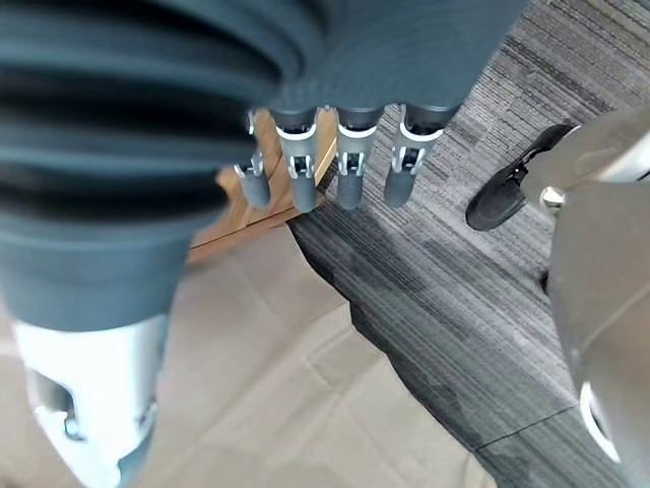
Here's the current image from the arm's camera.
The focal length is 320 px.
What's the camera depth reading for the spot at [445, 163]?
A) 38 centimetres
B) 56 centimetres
B)
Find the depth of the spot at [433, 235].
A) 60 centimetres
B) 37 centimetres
A)
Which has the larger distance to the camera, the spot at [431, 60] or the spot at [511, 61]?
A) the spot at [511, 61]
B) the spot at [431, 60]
A)
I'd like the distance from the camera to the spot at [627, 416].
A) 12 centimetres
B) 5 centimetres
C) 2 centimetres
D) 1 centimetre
A)
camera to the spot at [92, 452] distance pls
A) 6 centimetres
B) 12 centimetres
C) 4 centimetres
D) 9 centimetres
D)
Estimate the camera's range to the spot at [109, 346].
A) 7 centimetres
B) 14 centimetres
A)
